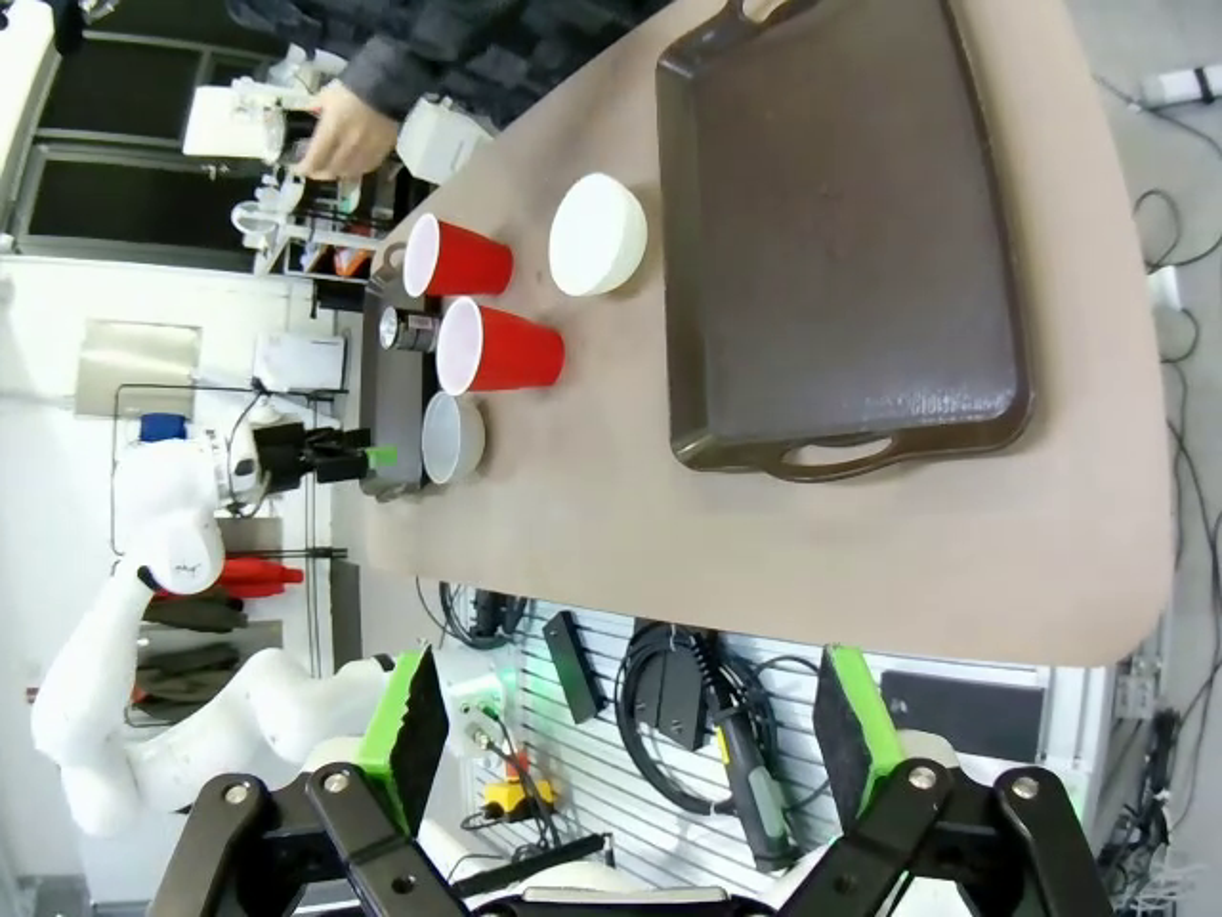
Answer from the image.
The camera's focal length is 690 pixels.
Say the depth of the cup at (489, 348). Give it in cm.
Answer: roughly 63.9 cm
To grasp the cup at (489, 348), what opening width is needed in cm?
Answer: roughly 7.5 cm
I need the length of the cup at (489, 348). Give it in cm.
Answer: roughly 13.1 cm
